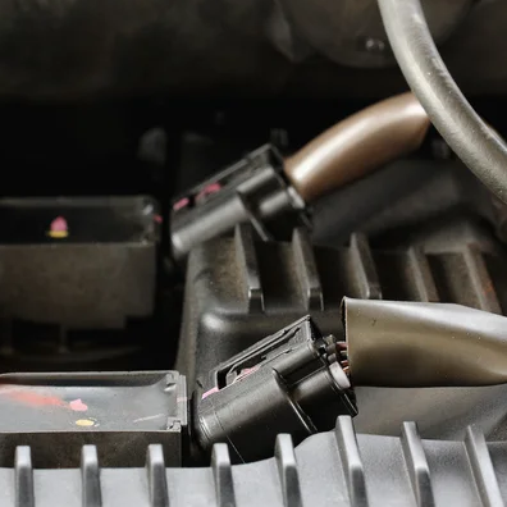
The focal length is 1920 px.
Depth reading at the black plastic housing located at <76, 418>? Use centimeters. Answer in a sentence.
The black plastic housing located at <76, 418> sits 43.7 centimeters from the camera.
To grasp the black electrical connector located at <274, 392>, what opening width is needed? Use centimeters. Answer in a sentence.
The width of the black electrical connector located at <274, 392> is 2.4 centimeters.
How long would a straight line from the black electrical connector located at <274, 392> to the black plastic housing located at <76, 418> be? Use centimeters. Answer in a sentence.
The distance of the black electrical connector located at <274, 392> from the black plastic housing located at <76, 418> is about 4.6 centimeters.
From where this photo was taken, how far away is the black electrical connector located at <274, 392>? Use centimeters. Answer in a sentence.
From where the picture was taken, the black electrical connector located at <274, 392> is about 42.9 centimeters away.
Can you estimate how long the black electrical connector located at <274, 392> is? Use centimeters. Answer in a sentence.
Based on the photo, the length of the black electrical connector located at <274, 392> is estimated at 3.9 centimeters.
